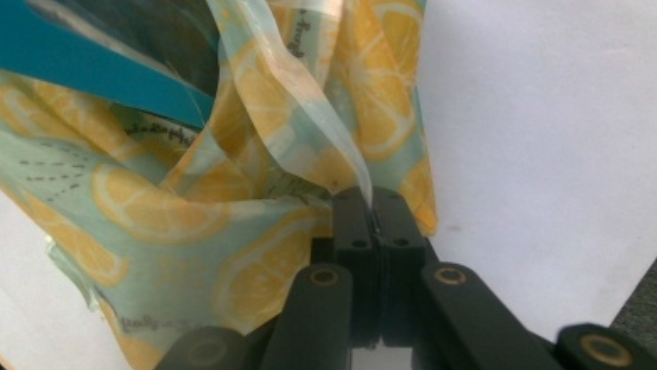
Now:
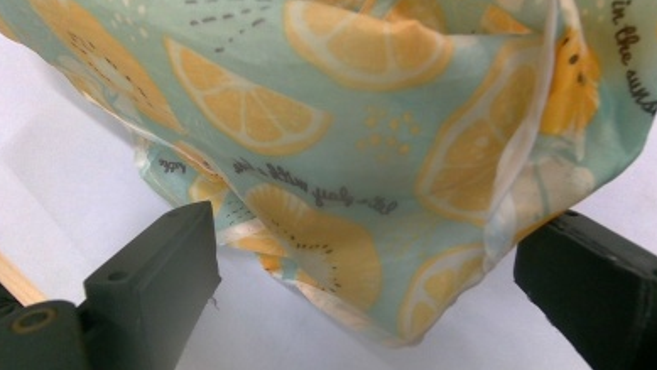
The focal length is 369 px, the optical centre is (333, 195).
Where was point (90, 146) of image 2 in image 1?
[26, 221]
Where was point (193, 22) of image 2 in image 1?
moved
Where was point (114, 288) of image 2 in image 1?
out of view
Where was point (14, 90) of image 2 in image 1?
out of view
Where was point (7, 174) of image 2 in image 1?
out of view
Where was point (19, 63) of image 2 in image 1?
out of view
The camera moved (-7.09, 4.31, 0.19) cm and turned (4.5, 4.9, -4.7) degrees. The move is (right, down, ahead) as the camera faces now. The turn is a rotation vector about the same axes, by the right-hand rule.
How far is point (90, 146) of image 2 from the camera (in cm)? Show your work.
In image 1: (26, 221)
Lens distortion: small
Corrected for the turn = (26, 221) rotated by (-4.5, -4.9, 4.7) degrees = (-36, 225)
Disparity in x = -36 - 90 = -126 px
Pixels from centre = -36 - 333 = -369 px
Depth = (focal length * move right - pixels from centre * move ahead) / disparity = (369 * (-7.09) - (-369) * 0.19) / (-126) = (-2616.21 - (-70.11)) / (-126) = -2546.1 / (-126) = 20.2 cm
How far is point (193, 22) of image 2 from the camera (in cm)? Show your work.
In image 1: it moved, so can't triangulate
Estimated depth ≈ 6.4 cm
